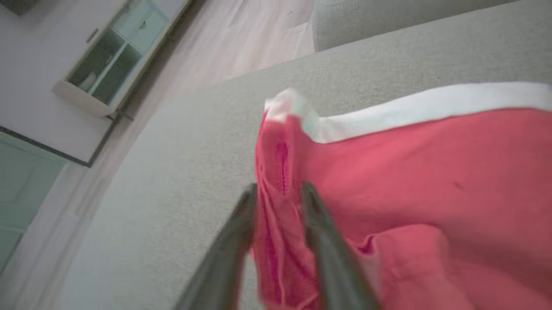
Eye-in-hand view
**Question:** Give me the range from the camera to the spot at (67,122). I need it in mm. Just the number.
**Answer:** 1652

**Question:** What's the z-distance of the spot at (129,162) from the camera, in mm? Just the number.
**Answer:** 420

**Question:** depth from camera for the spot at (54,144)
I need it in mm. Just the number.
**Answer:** 1605

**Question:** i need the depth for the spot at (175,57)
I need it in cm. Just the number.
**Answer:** 189.7

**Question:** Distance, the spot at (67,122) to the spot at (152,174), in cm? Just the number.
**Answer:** 204.3

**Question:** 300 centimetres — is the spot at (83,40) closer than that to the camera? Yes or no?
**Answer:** Yes

